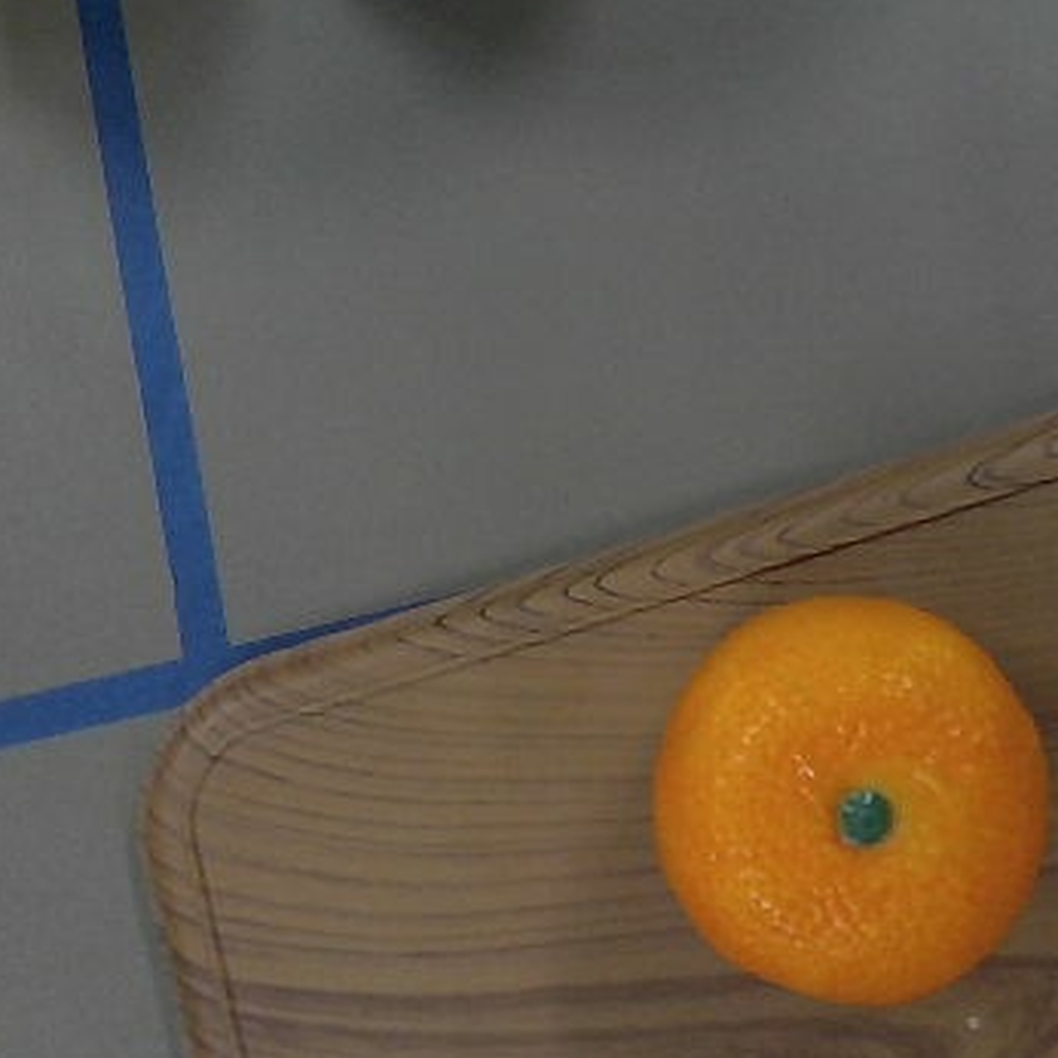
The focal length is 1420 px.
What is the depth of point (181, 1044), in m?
0.294
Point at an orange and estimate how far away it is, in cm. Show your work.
Position in the image: (854, 762)
Edges: (789, 989), (916, 609)
Size in pixels = sqrt((916 - 789)^2 + (989 - 609)^2) = 401 px
Physical size: about 6.8 cm
Distance from the camera = focal length * physical size / size in pixels = 1420 * 6.8 / 401 = 24.1 cm
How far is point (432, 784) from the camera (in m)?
0.292
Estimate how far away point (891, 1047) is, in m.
0.280
